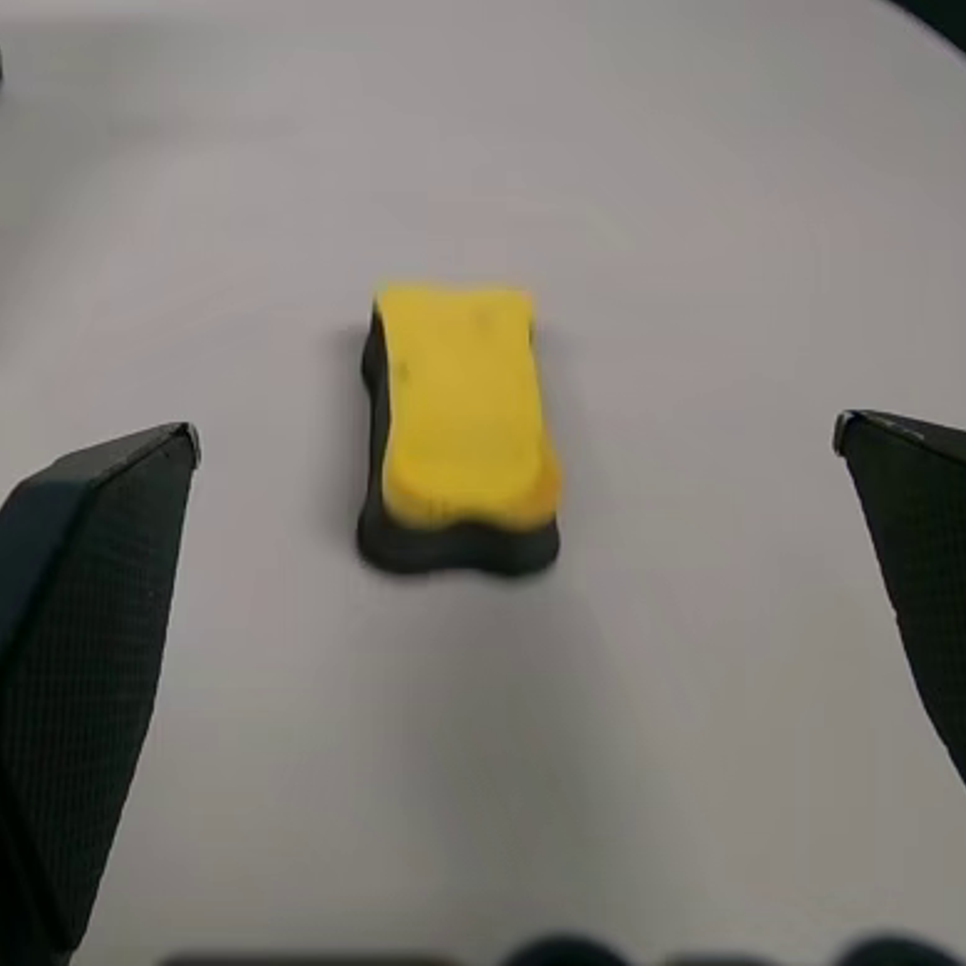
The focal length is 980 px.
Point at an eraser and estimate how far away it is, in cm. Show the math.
Location: (458, 425)
Opposite edges: (371, 428), (547, 432)
Size in the image = √((547 − 371)² + (432 − 428)²) = 176 px
Actual size ≈ 3.5 cm
Distance = focal length × actual size / size in the image = 980 × 3.5 / 176 = 19.5 cm
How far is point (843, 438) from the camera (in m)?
0.104
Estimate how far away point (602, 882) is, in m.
0.144
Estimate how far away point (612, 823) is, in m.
0.151
